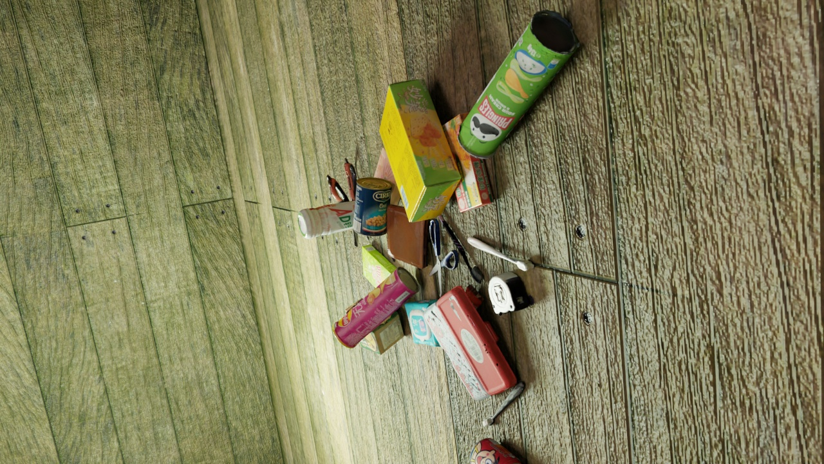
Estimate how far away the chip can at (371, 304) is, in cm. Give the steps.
Edges: (337, 339), (411, 274)
True size parallel to the image plane ≈ 21.8 cm
Size in the image = √((411 − 337)² + (339 − 274)²) = 98 px
Focal length ≈ 590 px
Depth = focal length × true size ÷ size in the image = 590 × 21.8 ÷ 98 = 131.2 cm
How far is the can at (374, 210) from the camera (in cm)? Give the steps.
Edges: (374, 177), (368, 235)
True size parallel to the image plane ≈ 12.4 cm
Size in the image = √((374 − 368)² + (235 − 177)²) = 58 px
Depth = focal length × true size ÷ size in the image = 590 × 12.4 ÷ 58 = 126.1 cm
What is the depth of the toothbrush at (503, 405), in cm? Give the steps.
Edges: (524, 382), (484, 426)
True size parallel to the image plane ≈ 10.8 cm
Size in the image = √((524 − 484)² + (426 − 382)²) = 59 px
Depth = focal length × true size ÷ size in the image = 590 × 10.8 ÷ 59 = 108.0 cm
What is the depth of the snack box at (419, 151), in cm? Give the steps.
Edges: (392, 83), (439, 215)
True size parallel to the image plane ≈ 25.4 cm
Size in the image = √((439 − 392)² + (215 − 83)²) = 140 px
Depth = focal length × true size ÷ size in the image = 590 × 25.4 ÷ 140 = 107.0 cm
